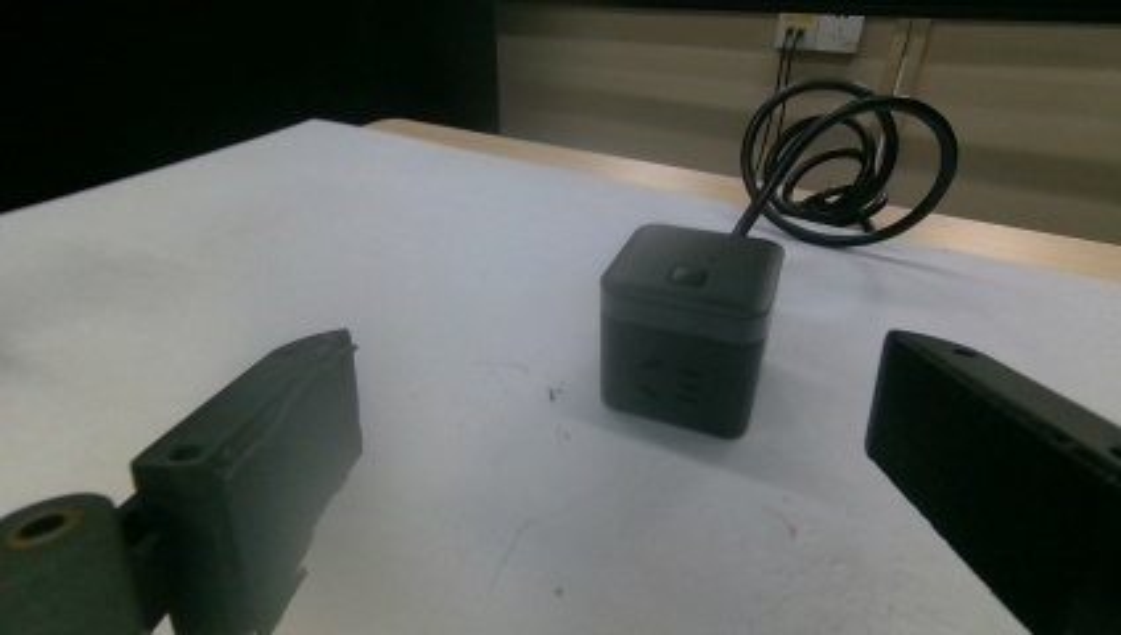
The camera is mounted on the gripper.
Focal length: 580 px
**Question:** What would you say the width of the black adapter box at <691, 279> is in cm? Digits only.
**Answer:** 5.8

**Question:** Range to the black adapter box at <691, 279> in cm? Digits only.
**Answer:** 20.3

